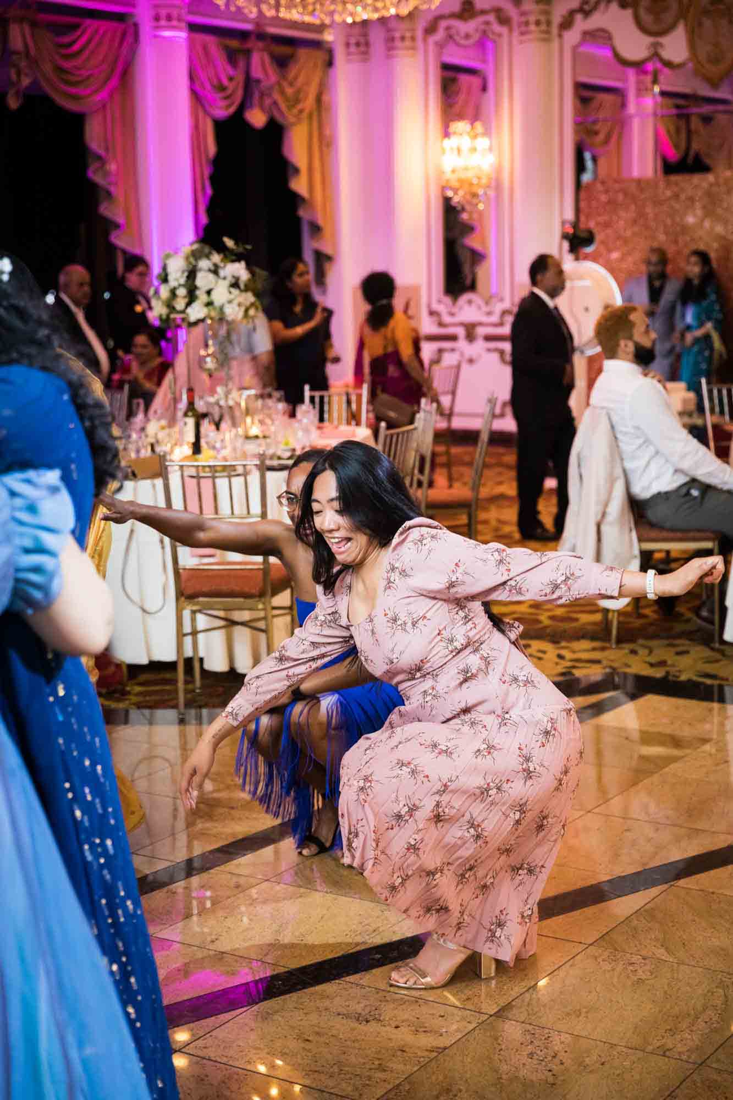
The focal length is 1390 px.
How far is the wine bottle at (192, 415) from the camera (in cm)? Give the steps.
Edge pixels: (186, 389), (200, 454)
Actual span ~ 28.4 cm
Span in pixels = sqrt((200 - 186)**2 + (454 - 389)**2) = 66 px
Depth = focal length * actual span / span in pixels = 1390 * 28.4 / 66 = 598.1 cm
